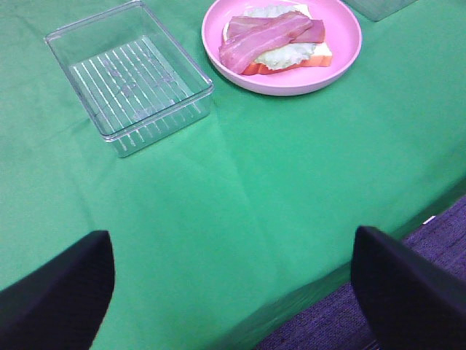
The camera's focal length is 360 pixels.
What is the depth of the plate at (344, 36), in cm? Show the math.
Real size ~ 19.9 cm
Opposite edges: (204, 47), (360, 47)
Size in pixels = 360 - 204 = 156 px
Distance from the camera = focal length * real size / size in pixels = 360 * 19.9 / 156 = 45.9 cm
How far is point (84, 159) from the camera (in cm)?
40.9
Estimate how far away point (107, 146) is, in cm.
41.8
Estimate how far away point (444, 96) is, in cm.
45.8
